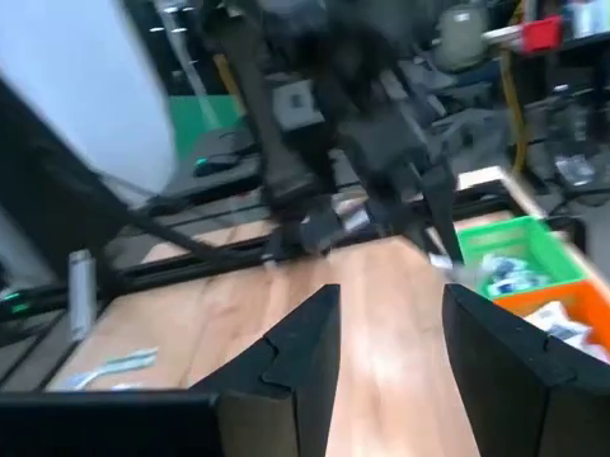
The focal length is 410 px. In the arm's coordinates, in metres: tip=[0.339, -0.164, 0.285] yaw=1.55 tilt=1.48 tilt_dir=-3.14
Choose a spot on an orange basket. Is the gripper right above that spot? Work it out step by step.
Orange basket: at (589, 310)
Spot straight below the gripper: below the picture
Gap right in the picture ≈ 0.179 m
Gap up in the picture ≈ 0.256 m
Picture right, in the arm's axes = (cos(yaw), sin(yaw)) = (cos(1.55), sin(1.55)) = (0.021, 1.000)
Picture up, in the arm's axes = (-sin(yaw), cos(yaw)) = (-1.000, 0.021)
Move = gap right × picture right + gap up × picture up = 0.179 × (0.021, 1.000) + 0.256 × (-1.000, 0.021) = (-0.252, 0.184) m
Goal = tip + move = (0.339, -0.164) + (-0.252, 0.184) = (0.087, 0.020) m
Distance to move = √((-0.252)² + 0.184²) = 0.312 m
Lined up (within 0.02 m)? 0.312 ≥ 0.02, so no
